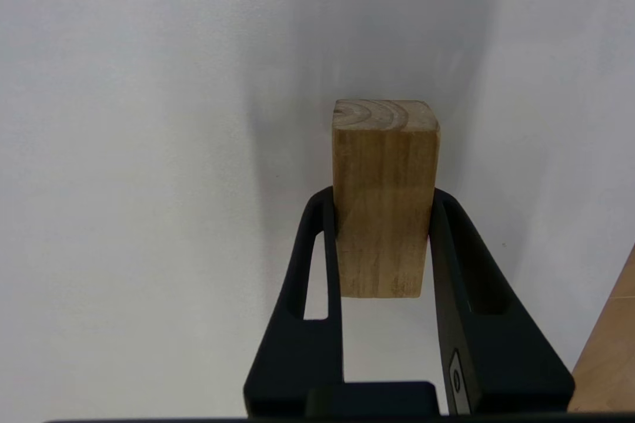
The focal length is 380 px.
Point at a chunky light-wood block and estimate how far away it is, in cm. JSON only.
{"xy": [387, 131], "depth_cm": 9.9}
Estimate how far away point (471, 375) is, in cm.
6.8
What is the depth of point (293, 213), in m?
0.149
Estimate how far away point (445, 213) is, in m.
0.111
